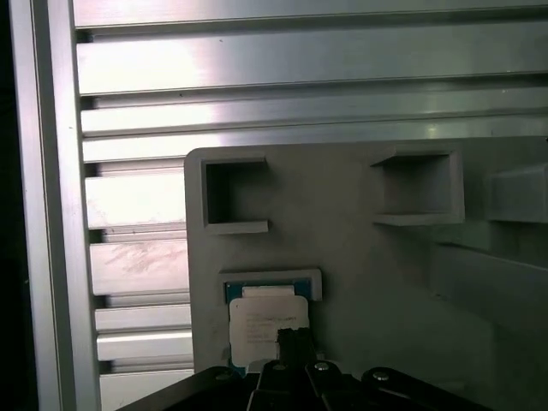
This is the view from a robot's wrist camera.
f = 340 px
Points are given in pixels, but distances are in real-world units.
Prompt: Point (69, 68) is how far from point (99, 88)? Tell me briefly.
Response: About 0.021 metres, straight-line.

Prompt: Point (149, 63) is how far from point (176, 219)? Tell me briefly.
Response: About 0.094 metres, straight-line.

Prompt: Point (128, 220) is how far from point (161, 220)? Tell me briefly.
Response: About 0.020 metres, straight-line.

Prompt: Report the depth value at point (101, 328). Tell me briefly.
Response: Close to 0.204 metres.

